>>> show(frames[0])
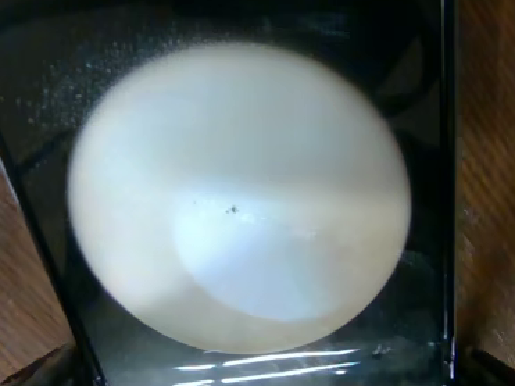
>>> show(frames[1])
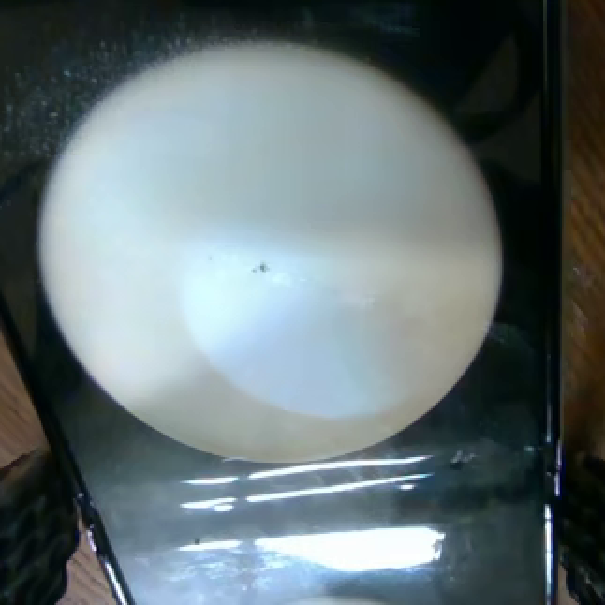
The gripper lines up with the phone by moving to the left.
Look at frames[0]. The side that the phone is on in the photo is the left.
